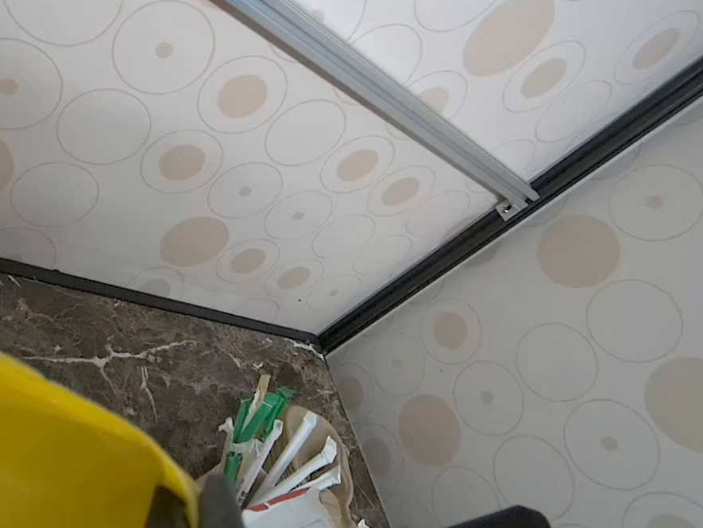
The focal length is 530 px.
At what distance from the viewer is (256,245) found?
814 millimetres

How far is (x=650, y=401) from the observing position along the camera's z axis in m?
0.86

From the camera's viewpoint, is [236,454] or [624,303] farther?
[624,303]

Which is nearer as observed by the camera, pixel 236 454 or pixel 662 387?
pixel 236 454

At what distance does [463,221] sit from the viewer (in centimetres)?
99.2

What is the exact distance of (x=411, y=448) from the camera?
3.337ft

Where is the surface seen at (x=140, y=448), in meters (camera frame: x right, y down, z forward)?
(-0.036, 0.029, 0.088)

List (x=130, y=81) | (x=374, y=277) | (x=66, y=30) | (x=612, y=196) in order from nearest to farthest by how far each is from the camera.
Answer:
(x=66, y=30) < (x=130, y=81) < (x=612, y=196) < (x=374, y=277)

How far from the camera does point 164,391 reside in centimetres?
68.1

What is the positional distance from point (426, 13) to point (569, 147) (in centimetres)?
42.1

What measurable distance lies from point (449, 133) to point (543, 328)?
0.36 metres

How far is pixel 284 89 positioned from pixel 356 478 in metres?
0.60

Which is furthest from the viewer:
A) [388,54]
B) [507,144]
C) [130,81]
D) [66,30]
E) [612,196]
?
[612,196]

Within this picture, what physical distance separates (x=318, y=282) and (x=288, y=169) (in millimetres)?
305

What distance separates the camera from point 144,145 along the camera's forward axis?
0.57m

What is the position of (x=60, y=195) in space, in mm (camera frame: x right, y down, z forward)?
(-344, -74, 570)

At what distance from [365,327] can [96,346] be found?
1.902 feet

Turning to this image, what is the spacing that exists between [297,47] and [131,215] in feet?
1.00

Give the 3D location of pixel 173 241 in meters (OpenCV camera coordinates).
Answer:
(-0.252, -0.028, 0.728)

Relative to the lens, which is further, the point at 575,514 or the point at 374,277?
the point at 374,277

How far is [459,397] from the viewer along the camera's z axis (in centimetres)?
99.0

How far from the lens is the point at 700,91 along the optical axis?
0.88m

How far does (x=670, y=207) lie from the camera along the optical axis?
887 mm
